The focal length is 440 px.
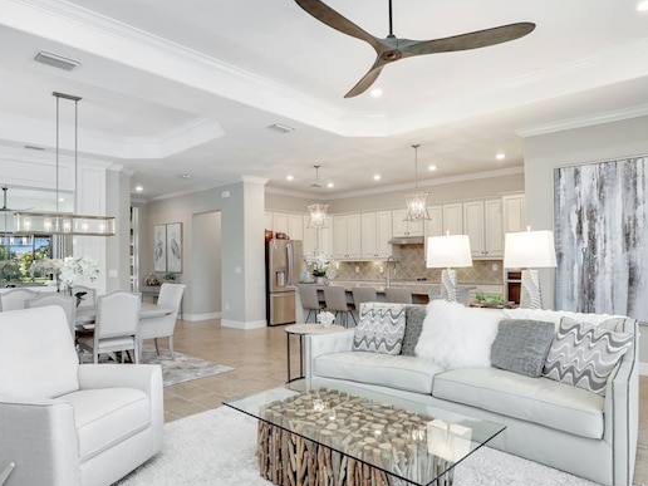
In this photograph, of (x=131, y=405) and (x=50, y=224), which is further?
(x=50, y=224)

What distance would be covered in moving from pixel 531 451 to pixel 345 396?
1113 millimetres

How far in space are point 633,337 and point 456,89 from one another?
303 cm

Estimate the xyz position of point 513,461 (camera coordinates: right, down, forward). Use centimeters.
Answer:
(109, 127, 258)

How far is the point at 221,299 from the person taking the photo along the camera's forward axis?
8758 millimetres

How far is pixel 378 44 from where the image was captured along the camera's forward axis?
266 cm

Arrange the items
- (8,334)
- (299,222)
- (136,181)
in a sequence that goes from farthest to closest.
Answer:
(299,222) > (136,181) > (8,334)

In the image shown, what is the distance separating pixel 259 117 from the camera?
15.1 feet

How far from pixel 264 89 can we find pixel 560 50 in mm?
2654

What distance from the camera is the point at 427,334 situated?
11.1 feet

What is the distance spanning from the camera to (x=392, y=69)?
4139mm

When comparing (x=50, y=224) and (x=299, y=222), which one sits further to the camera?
(x=299, y=222)

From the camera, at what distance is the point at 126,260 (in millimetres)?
6706

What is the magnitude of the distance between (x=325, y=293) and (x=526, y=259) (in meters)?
3.08

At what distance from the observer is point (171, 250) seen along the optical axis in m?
9.23

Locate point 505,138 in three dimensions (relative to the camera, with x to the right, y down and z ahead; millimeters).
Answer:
(2277, -1309, 5755)

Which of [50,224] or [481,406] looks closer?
[481,406]

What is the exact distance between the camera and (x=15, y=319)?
2.38 m

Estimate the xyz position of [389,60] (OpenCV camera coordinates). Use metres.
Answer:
(0.41, -1.14, 2.83)

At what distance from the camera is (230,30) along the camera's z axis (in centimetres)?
338

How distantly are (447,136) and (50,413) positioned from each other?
16.5 feet

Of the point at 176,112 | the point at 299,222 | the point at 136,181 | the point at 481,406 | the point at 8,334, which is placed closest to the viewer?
the point at 8,334

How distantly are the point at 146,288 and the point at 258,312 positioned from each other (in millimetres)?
3134
